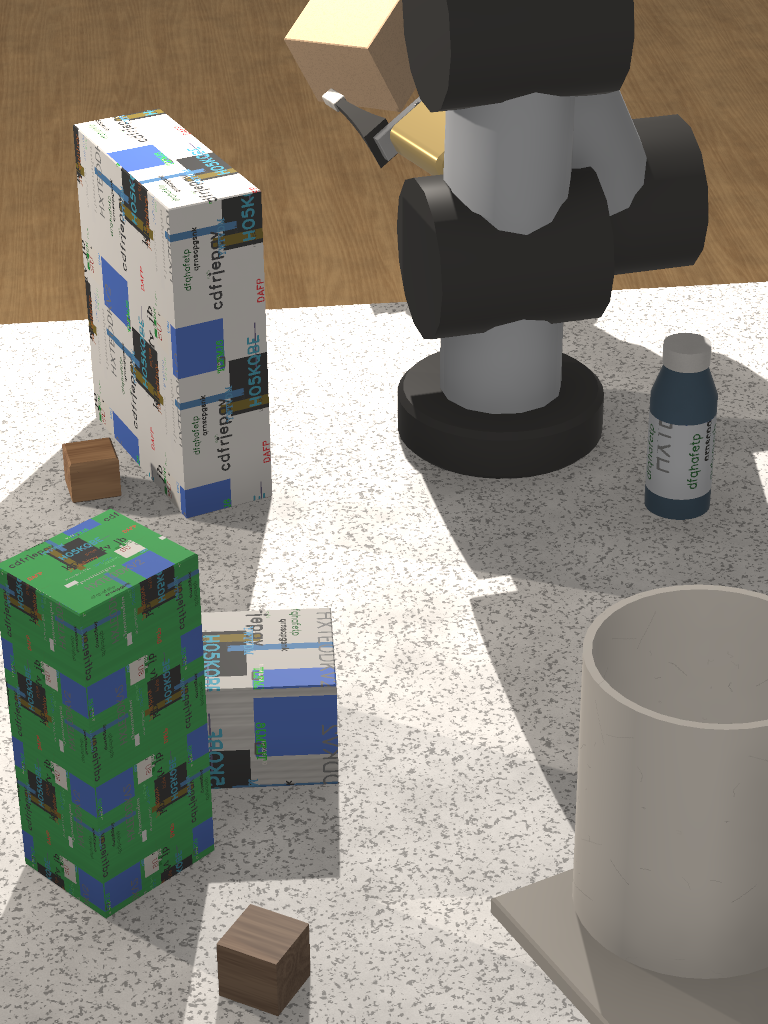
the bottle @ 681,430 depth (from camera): 1.47 m
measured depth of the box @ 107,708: 1.12 m
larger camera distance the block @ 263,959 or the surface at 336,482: the surface at 336,482
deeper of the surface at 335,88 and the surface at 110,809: the surface at 335,88
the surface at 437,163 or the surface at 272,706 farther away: the surface at 437,163
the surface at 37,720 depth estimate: 1.14 m
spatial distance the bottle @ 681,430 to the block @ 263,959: 0.51 m
